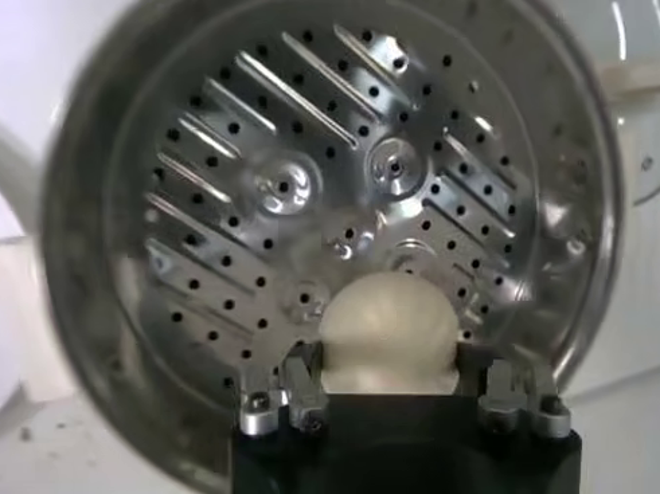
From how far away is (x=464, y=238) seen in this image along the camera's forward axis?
29.1 cm

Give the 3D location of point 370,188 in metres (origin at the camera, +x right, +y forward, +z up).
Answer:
(0.026, 0.276, 0.037)

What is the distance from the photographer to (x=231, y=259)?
27.4 centimetres

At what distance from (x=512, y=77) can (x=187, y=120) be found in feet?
0.62

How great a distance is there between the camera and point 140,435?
0.705 feet

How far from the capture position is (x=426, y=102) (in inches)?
10.68

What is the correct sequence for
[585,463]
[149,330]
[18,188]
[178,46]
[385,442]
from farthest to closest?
[585,463] > [18,188] > [149,330] > [178,46] > [385,442]

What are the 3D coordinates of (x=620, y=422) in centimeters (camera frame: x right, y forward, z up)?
(34.4, 48.8, -20.8)

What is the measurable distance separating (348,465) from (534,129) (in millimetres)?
232

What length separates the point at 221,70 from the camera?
0.816 feet

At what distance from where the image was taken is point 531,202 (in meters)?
0.29

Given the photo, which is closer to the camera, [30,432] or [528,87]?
[528,87]

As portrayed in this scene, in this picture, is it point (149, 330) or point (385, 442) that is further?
point (149, 330)

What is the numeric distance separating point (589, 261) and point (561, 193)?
0.156 feet

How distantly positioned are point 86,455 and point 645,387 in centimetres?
65.0

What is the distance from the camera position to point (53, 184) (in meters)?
0.19

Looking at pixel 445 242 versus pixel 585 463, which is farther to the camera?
pixel 585 463

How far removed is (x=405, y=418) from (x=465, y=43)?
0.707ft

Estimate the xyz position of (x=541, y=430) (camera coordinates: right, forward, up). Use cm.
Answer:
(7.1, 14.1, -6.2)

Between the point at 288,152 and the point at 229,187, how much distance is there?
0.132ft

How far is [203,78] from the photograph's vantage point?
24.6cm

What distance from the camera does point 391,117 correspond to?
0.887ft

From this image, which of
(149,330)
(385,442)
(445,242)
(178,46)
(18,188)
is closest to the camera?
(385,442)
